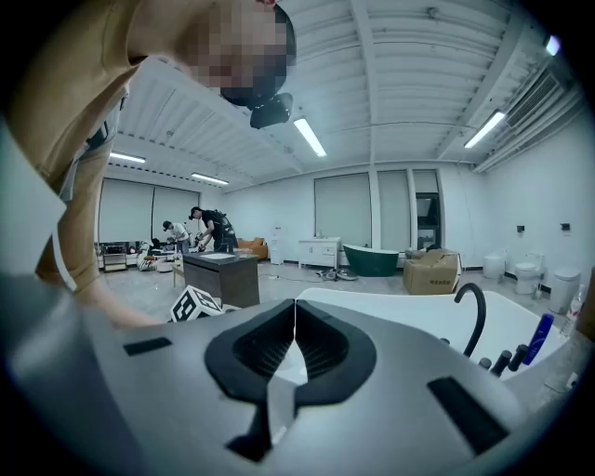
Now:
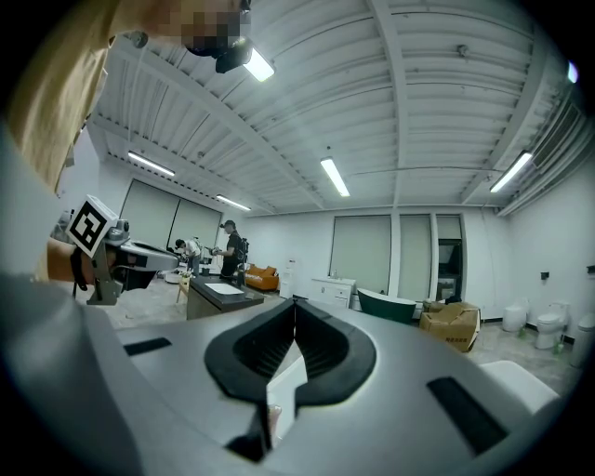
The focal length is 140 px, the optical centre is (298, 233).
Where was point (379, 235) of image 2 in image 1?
[359, 193]
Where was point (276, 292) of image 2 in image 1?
[267, 260]
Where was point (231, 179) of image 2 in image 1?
[204, 155]
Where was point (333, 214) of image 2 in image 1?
[312, 176]
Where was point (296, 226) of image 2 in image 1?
[276, 193]
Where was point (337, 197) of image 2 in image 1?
[314, 158]
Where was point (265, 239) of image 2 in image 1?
[247, 211]
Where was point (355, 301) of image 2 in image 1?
[342, 257]
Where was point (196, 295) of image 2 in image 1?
[192, 267]
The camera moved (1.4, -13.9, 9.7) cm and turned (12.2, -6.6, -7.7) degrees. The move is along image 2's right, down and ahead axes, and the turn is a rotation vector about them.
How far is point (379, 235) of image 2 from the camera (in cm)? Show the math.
In image 1: (359, 193)
Lens distortion: too large to triangulate
Estimated depth ≈ 323.3 cm
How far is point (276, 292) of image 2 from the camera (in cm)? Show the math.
In image 1: (267, 260)
Lens distortion: small
Without the rotation = (267, 260) rotated by (-12.2, 6.6, 7.7) degrees = (277, 288)
Shift in y = 288 - 292 = -4 px, too small to triangulate
Estimated depth ≈ 410.6 cm
